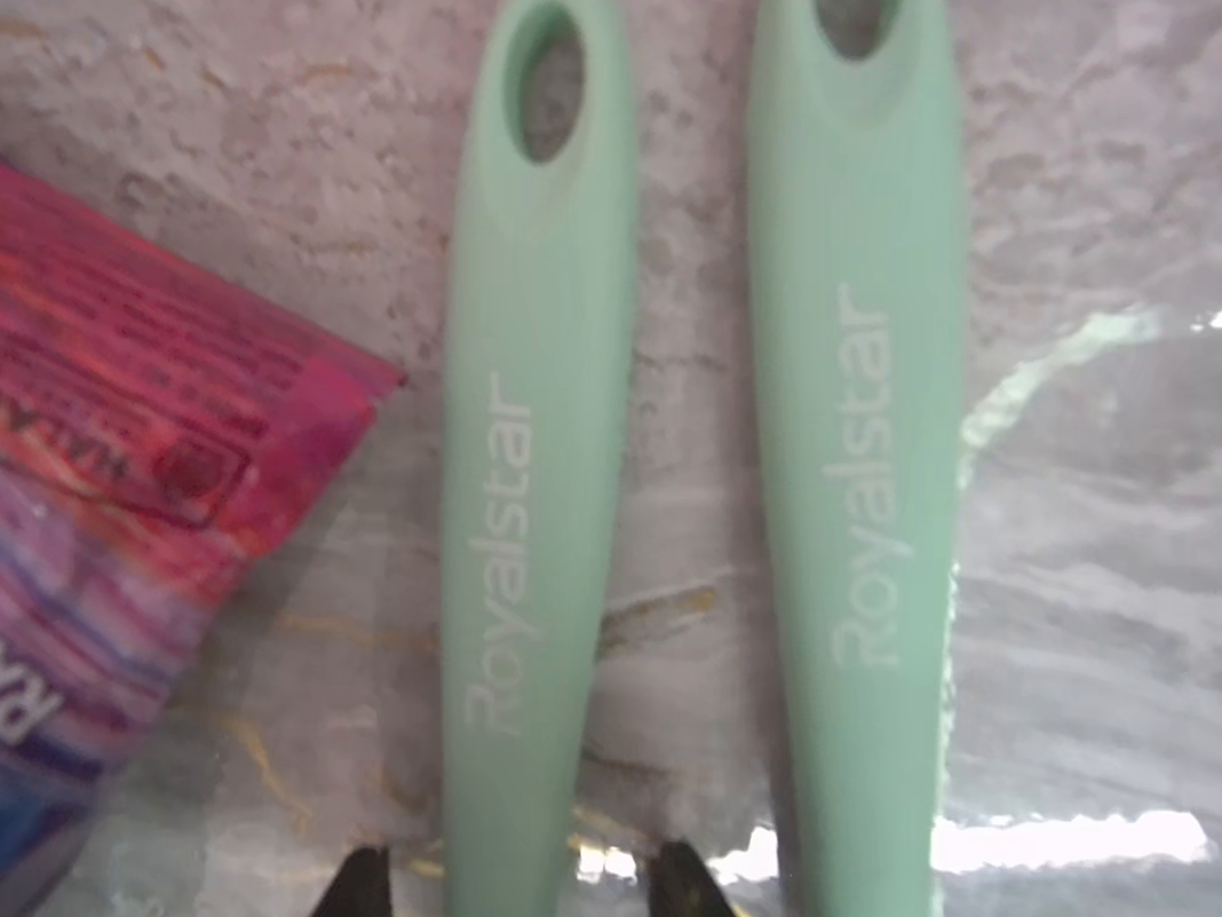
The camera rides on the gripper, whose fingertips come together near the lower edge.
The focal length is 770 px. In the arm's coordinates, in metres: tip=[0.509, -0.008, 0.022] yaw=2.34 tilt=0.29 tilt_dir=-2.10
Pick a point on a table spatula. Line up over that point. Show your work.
Table spatula: at (533, 483)
Where the gripper would land: (523, 880)
Offset right in the image ≈ 0.002 m
Offset up in the image ≈ 0.050 m
Image right, in the arm's axes = (cos(yaw), sin(yaw)) = (cos(2.34), sin(2.34)) = (-0.696, 0.718)
Image up, in the arm's axes = (-sin(yaw), cos(yaw)) = (-0.718, -0.696)
Move = offset right * image right + offset up * image up = 0.002 * (-0.696, 0.718) + 0.050 * (-0.718, -0.696) = (-0.037, -0.033) m
New position = tip + move = (0.509, -0.008) + (-0.037, -0.033) = (0.472, -0.041) m
Length of the move = sqrt((-0.037)^2 + (-0.033)^2) = 0.050 m
Lined up to begin with (within 0.02 m)? 0.050 >= 0.02, so no
